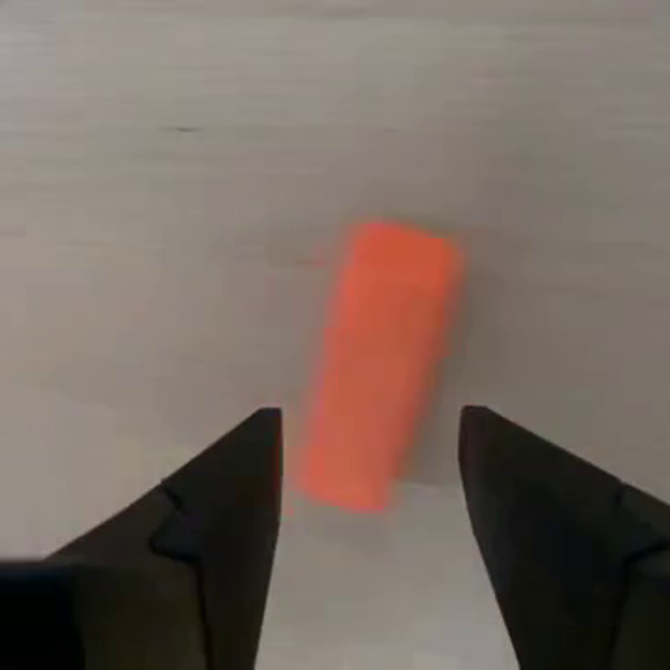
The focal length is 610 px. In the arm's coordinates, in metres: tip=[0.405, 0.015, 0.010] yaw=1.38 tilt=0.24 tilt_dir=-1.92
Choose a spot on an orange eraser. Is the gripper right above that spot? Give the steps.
Orange eraser: at (401, 272)
Going straight down, the gripper lands at: (392, 389)
Gap right in the picture: about 0.001 m
Gap up in the picture: about 0.025 m
Picture right, in the arm's axes = (cos(yaw), sin(yaw)) = (cos(1.38), sin(1.38)) = (0.190, 0.982)
Picture up, in the arm's axes = (-sin(yaw), cos(yaw)) = (-0.982, 0.190)
Move = gap right * picture right + gap up * picture up = 0.001 * (0.190, 0.982) + 0.025 * (-0.982, 0.190) = (-0.024, 0.006) m
New position = tip + move = (0.405, 0.015) + (-0.024, 0.006) = (0.381, 0.021) m
Length of the move = sqrt((-0.024)^2 + 0.006^2) = 0.025 m
Lined up (within 0.02 m)? 0.025 >= 0.02, so no
